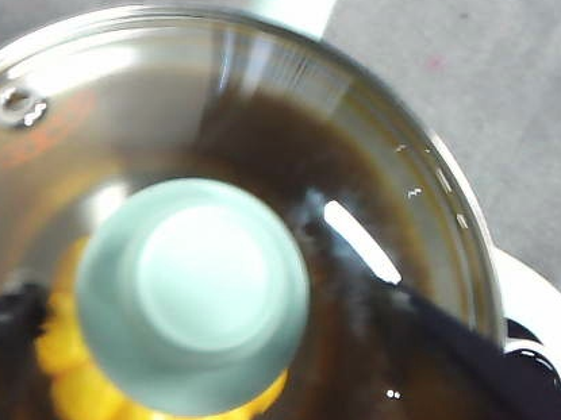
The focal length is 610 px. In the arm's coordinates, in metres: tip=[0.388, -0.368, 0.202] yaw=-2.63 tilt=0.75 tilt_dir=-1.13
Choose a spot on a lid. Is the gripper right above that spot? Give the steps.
Lid: at (133, 149)
Going straight down, the gripper lands at: (212, 300)
Offset right in the picture ≈ -0.020 m
Offset up in the picture ≈ 0.044 m
Picture right, in the arm's axes = (cos(yaw), sin(yaw)) = (cos(-2.63), sin(-2.63)) = (-0.872, -0.490)
Picture up, in the arm's axes = (-sin(yaw), cos(yaw)) = (0.490, -0.872)
Move = offset right · picture right + offset up · picture up = -0.020 · (-0.872, -0.490) + 0.044 · (0.490, -0.872) = (0.039, -0.029) m
New position = tip + move = (0.388, -0.368) + (0.039, -0.029) = (0.427, -0.397) m
Distance to move = √(0.039² + (-0.029)²) = 0.049 m
Lined up (within 0.02 m)? 0.049 ≥ 0.02, so no
